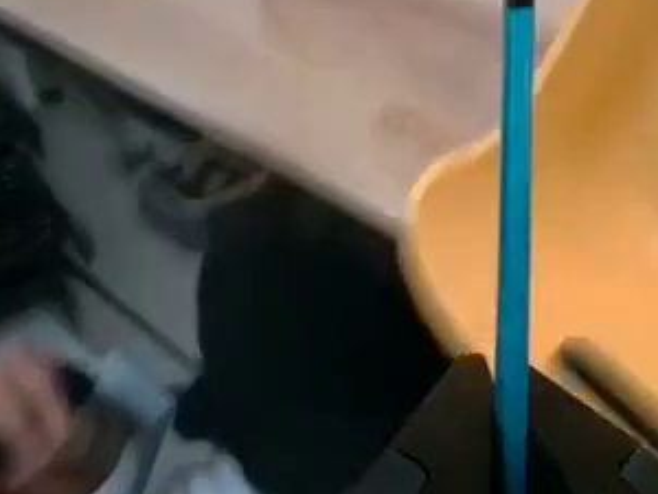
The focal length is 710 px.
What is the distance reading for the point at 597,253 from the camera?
0.195 meters

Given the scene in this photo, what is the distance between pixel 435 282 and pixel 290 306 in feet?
0.709

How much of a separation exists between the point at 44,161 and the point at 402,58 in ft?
1.218

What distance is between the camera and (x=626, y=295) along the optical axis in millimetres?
190

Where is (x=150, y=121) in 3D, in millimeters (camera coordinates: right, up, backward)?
(-98, 70, -418)

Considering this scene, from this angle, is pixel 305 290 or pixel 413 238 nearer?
pixel 413 238

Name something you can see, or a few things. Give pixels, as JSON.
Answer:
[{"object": "teal-handled utensil", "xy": [516, 196]}]

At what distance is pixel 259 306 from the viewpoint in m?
0.400

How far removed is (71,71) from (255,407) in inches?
9.36

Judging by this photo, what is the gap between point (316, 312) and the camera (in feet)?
1.189

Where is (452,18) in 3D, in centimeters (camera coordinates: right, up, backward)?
(4.3, 7.8, -24.1)

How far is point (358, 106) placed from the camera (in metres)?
0.290

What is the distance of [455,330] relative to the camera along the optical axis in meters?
0.166

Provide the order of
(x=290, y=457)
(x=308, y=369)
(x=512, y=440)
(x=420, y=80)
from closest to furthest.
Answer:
(x=512, y=440)
(x=420, y=80)
(x=308, y=369)
(x=290, y=457)

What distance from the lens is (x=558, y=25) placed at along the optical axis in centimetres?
21.3

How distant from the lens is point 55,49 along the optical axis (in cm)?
47.1

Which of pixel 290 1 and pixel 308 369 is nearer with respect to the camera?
pixel 290 1

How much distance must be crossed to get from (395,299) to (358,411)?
8.4 cm
